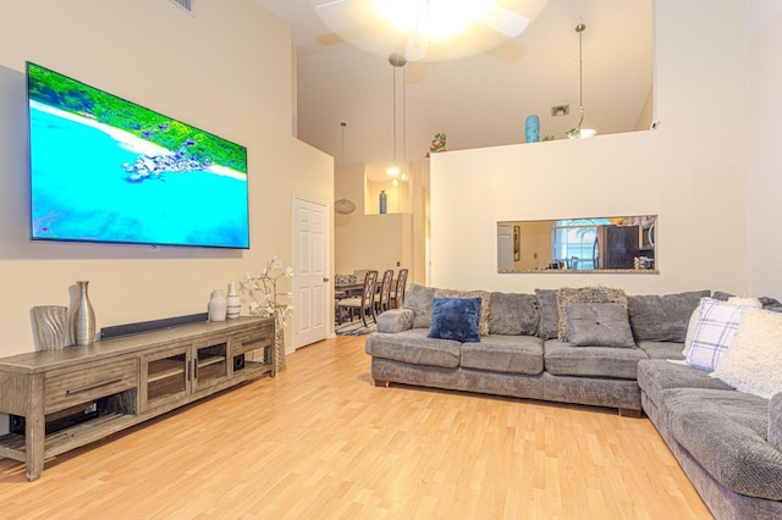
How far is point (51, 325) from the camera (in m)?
2.412
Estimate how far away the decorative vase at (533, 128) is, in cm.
428.3
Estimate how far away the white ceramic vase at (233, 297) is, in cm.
375.1
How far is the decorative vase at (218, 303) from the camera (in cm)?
358.0
